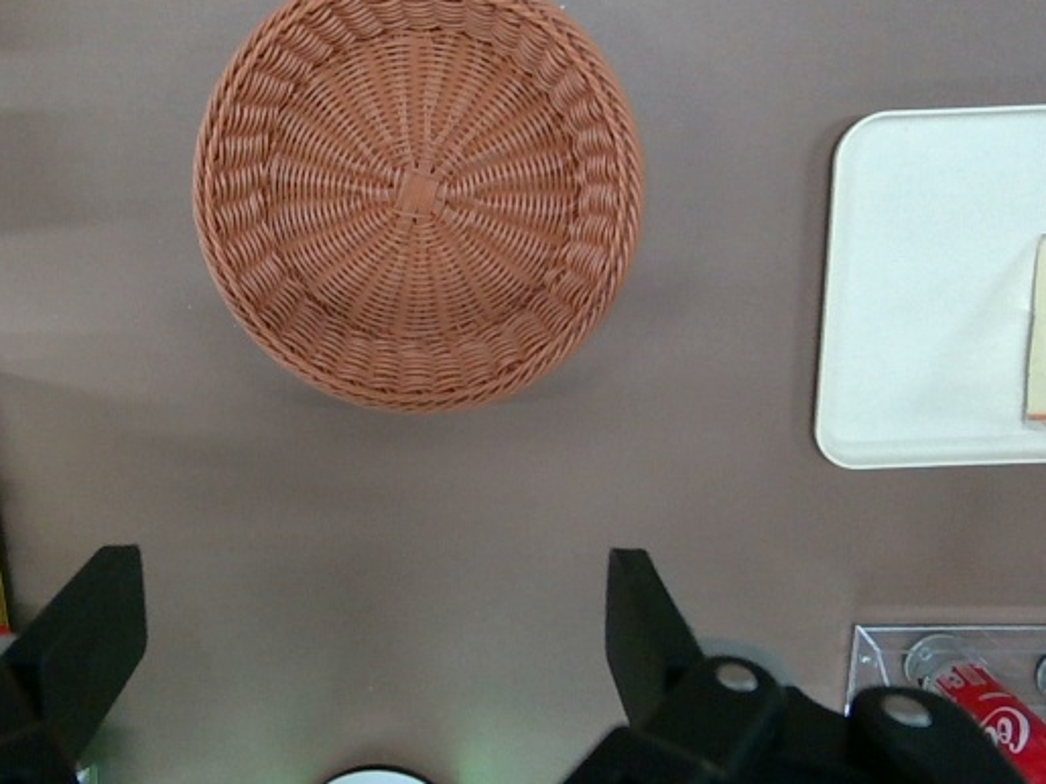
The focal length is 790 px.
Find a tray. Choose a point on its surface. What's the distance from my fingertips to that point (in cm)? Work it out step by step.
Where the fingertips would meet: pixel (381, 559), depth ~ 16.3 cm
Tray: pixel (923, 297), depth ~ 57.3 cm
Ahead = object depth - fingertip depth = 57.3 - 16.3 = 41.0 cm
Right of the fingertips ~ 36.5 cm
Down from the fingertips ~ -5.9 cm
Total distance = sqrt(ahead**2 + right**2 + down**2) = sqrt(41.0**2 + 36.5**2 + (-5.9)**2) = 55.2 cm
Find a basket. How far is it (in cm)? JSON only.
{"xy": [419, 185], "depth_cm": 55.1}
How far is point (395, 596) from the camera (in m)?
0.644
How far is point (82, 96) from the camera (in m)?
0.557
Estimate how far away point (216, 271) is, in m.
0.526
